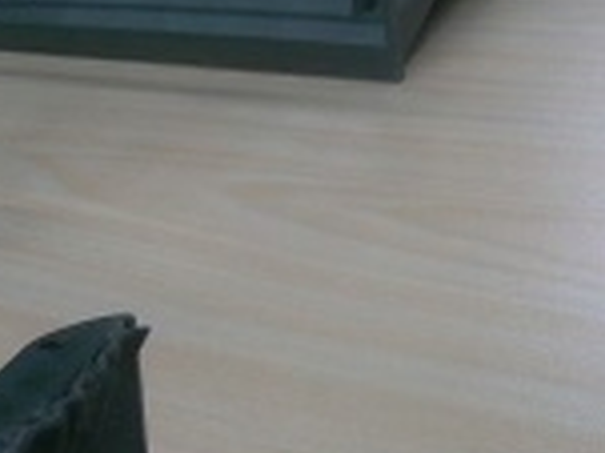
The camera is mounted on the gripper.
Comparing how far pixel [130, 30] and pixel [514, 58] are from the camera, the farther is pixel [130, 30].
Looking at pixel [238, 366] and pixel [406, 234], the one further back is pixel [406, 234].
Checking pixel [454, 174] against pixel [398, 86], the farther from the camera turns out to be pixel [398, 86].
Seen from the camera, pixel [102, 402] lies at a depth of 7.7 cm.
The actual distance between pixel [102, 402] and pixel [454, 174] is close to 18.2 cm.
